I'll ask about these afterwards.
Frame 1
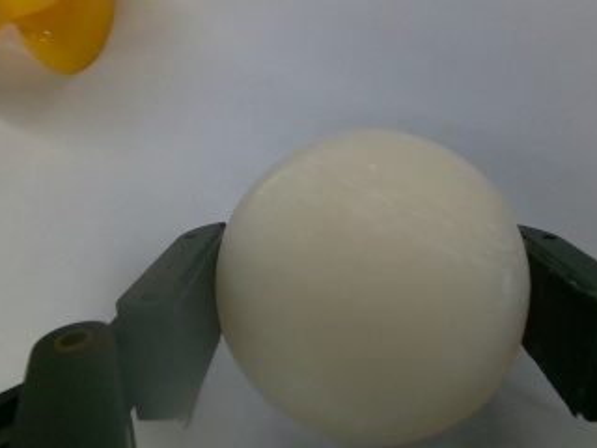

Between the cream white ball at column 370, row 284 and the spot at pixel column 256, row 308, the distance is 0.02 meters.
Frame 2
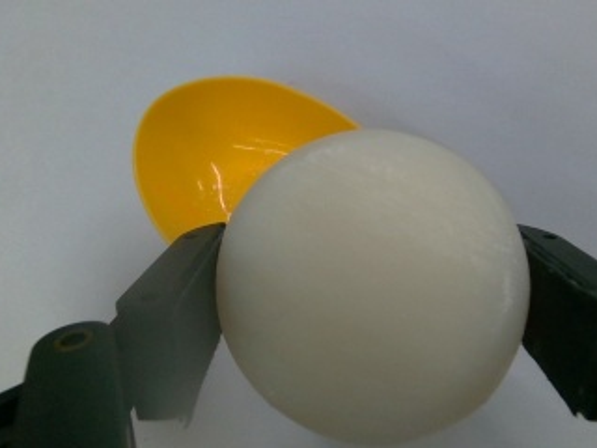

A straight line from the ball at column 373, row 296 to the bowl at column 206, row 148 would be 0.12 meters long.
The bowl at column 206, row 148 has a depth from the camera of 0.17 meters.
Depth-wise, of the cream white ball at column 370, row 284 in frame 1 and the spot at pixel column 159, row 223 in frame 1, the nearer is the cream white ball at column 370, row 284 in frame 1.
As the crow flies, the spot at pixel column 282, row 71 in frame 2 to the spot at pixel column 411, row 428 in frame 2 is 0.20 meters.
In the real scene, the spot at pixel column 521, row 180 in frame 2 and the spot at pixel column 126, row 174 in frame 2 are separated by 0.20 meters, point to point.
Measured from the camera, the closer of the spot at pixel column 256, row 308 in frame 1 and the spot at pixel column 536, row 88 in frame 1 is the spot at pixel column 256, row 308 in frame 1.
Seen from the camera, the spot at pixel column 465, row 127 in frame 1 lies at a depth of 0.13 meters.
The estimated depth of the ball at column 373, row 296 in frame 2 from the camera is 0.07 meters.
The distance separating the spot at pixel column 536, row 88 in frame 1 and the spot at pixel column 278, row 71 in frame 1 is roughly 0.09 meters.
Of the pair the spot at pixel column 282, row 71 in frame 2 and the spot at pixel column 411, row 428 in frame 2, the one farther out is the spot at pixel column 282, row 71 in frame 2.
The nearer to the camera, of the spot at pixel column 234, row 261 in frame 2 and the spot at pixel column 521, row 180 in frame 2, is the spot at pixel column 234, row 261 in frame 2.
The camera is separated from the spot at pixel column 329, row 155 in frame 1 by 0.08 meters.
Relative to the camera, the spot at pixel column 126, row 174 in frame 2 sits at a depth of 0.23 meters.
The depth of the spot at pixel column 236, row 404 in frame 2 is 0.18 meters.
